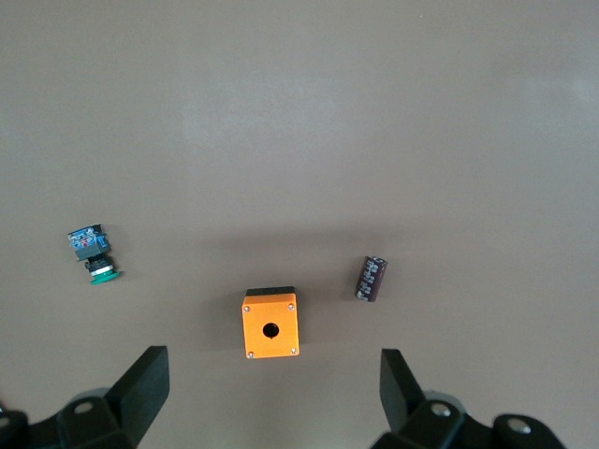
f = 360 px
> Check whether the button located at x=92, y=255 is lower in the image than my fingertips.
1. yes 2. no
2
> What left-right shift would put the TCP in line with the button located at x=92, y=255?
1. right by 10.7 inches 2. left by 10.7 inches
2
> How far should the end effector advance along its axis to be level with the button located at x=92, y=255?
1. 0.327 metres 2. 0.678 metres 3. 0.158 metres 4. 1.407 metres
1
